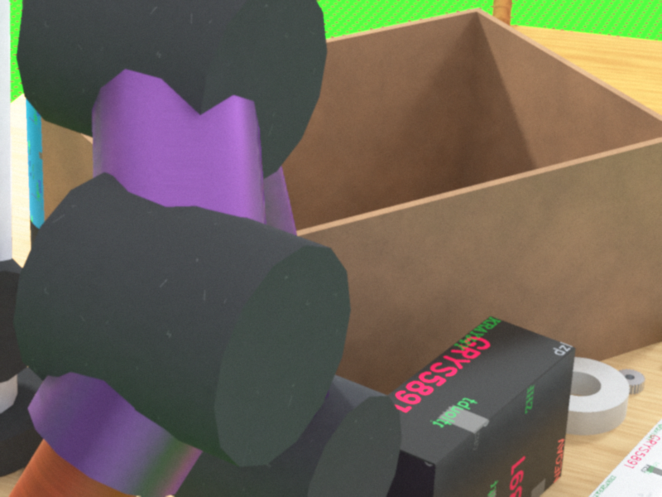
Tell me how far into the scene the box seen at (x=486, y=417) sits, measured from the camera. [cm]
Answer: About 123 cm.
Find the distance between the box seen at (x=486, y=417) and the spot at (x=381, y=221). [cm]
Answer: About 16 cm.
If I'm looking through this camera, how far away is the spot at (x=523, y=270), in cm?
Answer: About 140 cm.
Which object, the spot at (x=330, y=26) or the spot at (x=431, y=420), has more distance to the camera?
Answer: The spot at (x=330, y=26).
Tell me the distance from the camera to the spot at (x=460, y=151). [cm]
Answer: About 167 cm.
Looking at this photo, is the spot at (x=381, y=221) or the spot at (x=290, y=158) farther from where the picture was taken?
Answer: The spot at (x=290, y=158).
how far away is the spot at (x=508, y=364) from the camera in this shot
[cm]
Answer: About 128 cm.
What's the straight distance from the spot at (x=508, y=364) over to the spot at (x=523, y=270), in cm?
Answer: About 13 cm.
